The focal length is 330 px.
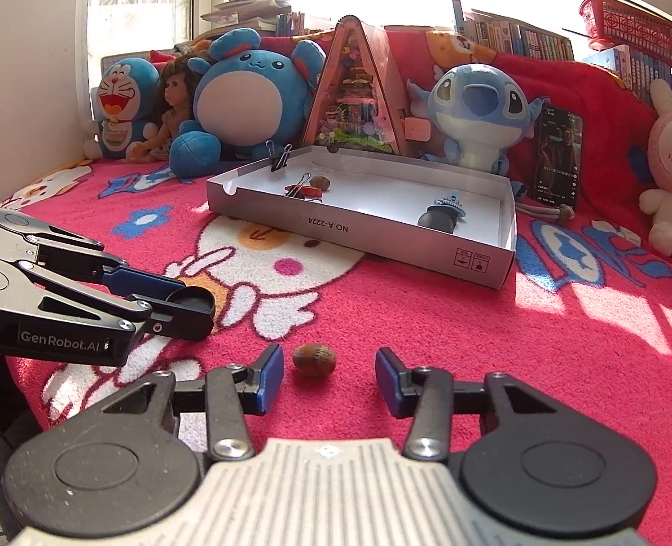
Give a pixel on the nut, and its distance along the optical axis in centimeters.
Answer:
[314, 360], 16.2 centimeters

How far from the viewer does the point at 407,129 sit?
45.1 centimetres

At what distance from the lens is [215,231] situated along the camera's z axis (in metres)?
0.303

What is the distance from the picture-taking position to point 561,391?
151 mm

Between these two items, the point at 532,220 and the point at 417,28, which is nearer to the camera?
the point at 532,220

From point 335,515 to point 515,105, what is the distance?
0.465 meters

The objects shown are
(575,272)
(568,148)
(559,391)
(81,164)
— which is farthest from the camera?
(81,164)

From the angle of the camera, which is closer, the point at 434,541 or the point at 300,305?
the point at 434,541

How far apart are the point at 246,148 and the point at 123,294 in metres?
0.408

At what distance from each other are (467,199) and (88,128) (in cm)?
80.8

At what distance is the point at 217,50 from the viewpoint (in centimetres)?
43.9

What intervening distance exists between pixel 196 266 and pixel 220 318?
0.224ft

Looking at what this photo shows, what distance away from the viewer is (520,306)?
0.717 feet

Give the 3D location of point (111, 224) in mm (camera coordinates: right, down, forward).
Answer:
(-255, -55, 317)

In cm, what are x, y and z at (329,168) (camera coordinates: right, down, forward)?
(-0.9, -15.4, 47.7)

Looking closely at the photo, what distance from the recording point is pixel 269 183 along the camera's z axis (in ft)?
1.335

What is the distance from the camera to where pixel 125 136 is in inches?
22.98

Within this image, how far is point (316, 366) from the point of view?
0.163m
